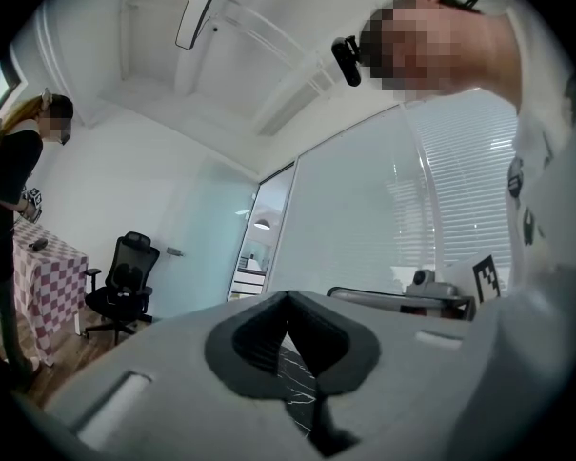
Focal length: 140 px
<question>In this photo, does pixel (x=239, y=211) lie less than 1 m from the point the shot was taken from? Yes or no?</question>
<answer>No</answer>
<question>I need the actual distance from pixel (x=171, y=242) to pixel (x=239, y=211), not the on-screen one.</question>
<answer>As the crow flies, pixel (x=171, y=242) to pixel (x=239, y=211) is 1.00 m.</answer>
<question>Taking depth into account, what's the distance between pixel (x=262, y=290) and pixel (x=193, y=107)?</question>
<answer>The vector from pixel (x=262, y=290) to pixel (x=193, y=107) has a length of 2.92 m.</answer>
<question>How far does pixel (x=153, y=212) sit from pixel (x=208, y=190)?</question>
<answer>The Euclidean distance from pixel (x=208, y=190) to pixel (x=153, y=212) measures 0.77 m.</answer>
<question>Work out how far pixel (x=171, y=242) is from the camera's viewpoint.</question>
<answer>Looking through the camera, pixel (x=171, y=242) is about 1.47 m away.</answer>
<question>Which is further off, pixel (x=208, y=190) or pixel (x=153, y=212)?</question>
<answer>Between pixel (x=208, y=190) and pixel (x=153, y=212), the more distant from the lens is pixel (x=208, y=190).</answer>
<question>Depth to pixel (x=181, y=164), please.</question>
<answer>As far as I can tell, pixel (x=181, y=164) is 1.55 m from the camera.</answer>
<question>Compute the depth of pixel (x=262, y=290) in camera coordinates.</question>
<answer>The distance between the lens and pixel (x=262, y=290) is 1.25 m.</answer>
